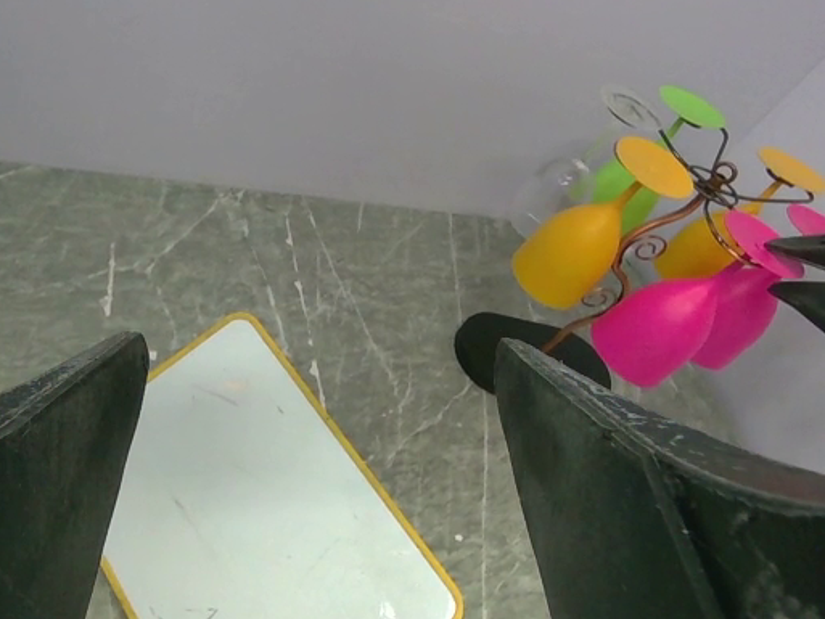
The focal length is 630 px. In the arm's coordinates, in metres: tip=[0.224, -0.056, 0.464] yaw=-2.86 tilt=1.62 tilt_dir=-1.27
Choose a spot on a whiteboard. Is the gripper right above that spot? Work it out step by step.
Whiteboard: at (256, 537)
Going straight down, the gripper lands: below the picture
Error right in the picture ≈ 0.063 m
Error up in the picture ≈ 0.091 m
Picture right, in the arm's axes = (cos(yaw), sin(yaw)) = (cos(-2.86), sin(-2.86)) = (-0.961, -0.278)
Picture up, in the arm's axes = (-sin(yaw), cos(yaw)) = (0.278, -0.961)
Move = error right × picture right + error up × picture up = 0.063 × (-0.961, -0.278) + 0.091 × (0.278, -0.961) = (-0.035, -0.105) m
Goal = tip + move = (0.224, -0.056) + (-0.035, -0.105) = (0.189, -0.161) m
Length of the move = √((-0.035)² + (-0.105)²) = 0.111 m
Lined up (within 0.02 m)? 0.111 ≥ 0.02, so no
